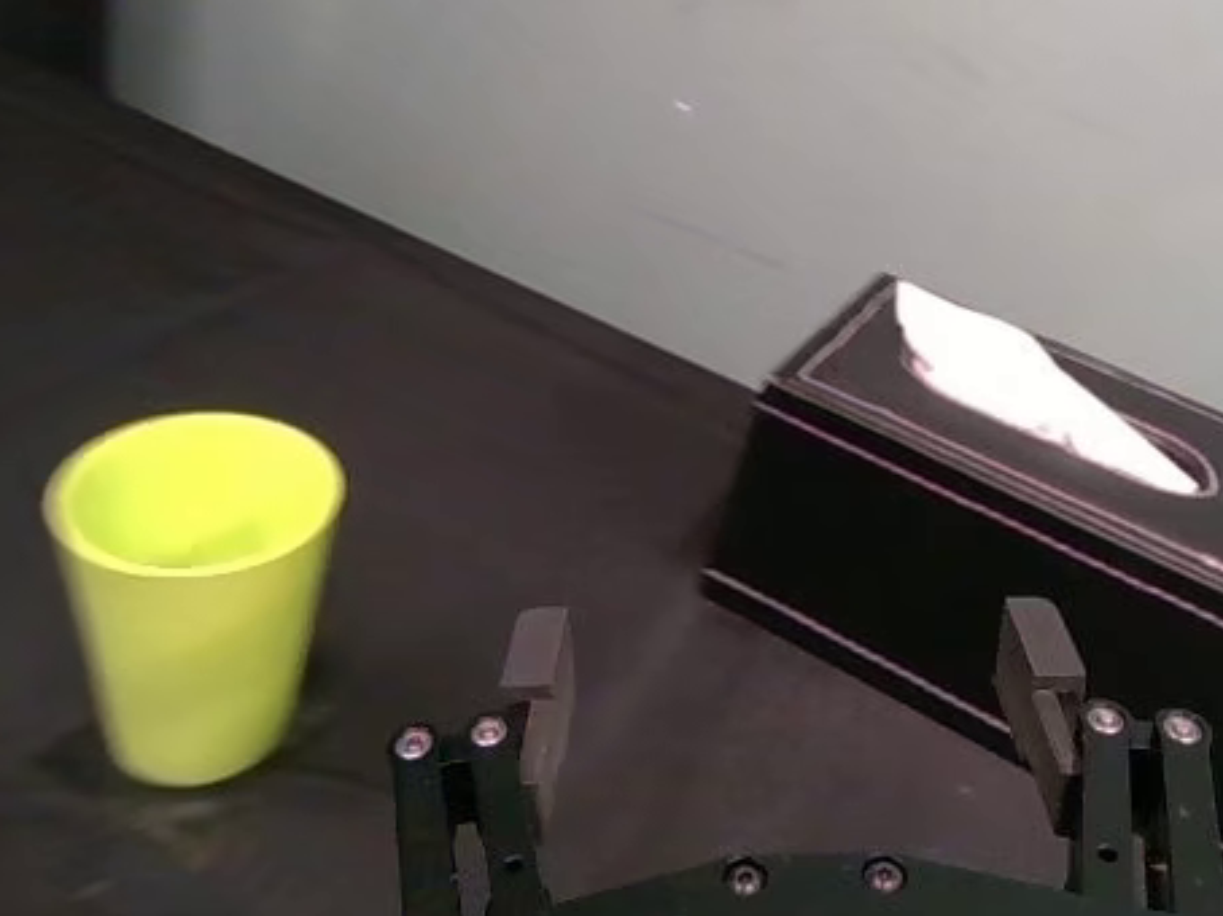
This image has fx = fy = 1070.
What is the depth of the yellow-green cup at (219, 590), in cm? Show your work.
True size ≈ 9.4 cm
Edge pixels: (173, 416), (262, 754)
Apparent size = √((262 - 173)² + (754 - 416)²) = 350 px
Distance from the camera = focal length × true size / apparent size = 1070 × 9.4 / 350 = 28.7 cm
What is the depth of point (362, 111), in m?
0.921
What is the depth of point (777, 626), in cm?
38.2
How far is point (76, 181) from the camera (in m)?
0.550
